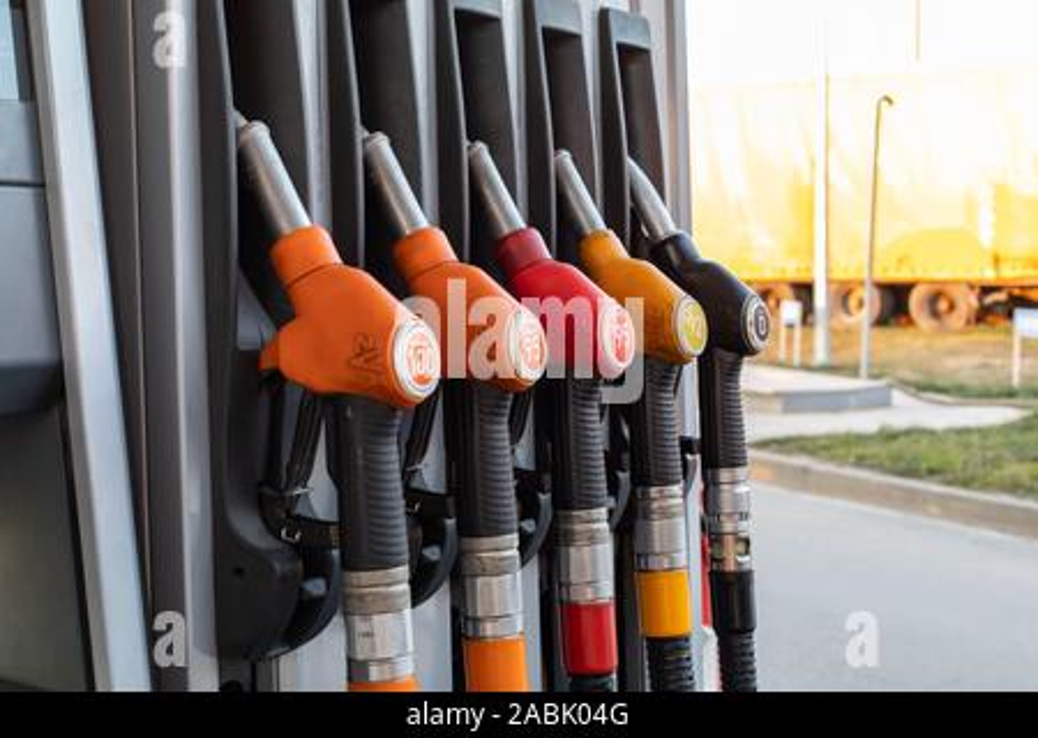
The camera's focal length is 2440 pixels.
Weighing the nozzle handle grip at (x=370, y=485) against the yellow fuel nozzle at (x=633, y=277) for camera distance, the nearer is the nozzle handle grip.
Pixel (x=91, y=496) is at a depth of 7 feet.
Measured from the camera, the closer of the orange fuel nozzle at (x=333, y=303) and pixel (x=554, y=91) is the orange fuel nozzle at (x=333, y=303).
